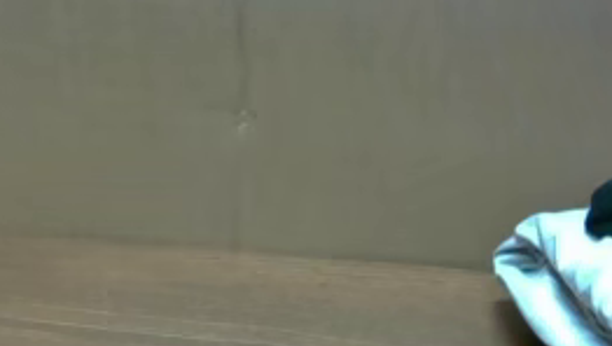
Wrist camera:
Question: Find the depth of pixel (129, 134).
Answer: 24.5 in

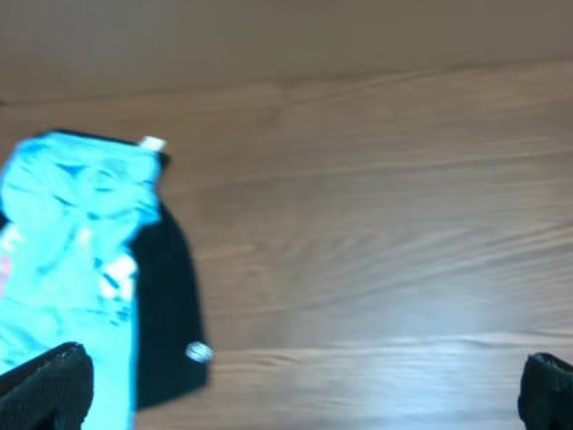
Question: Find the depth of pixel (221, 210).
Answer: 22.0 in

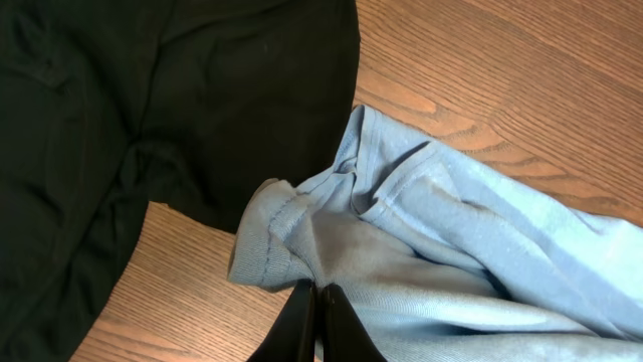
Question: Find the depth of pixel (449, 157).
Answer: 10.5 in

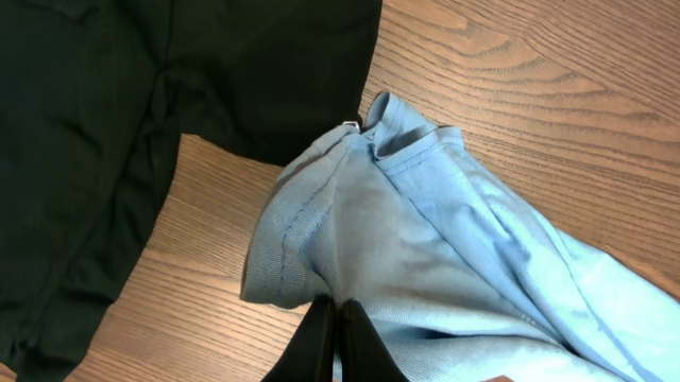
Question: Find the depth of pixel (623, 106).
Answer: 11.4 in

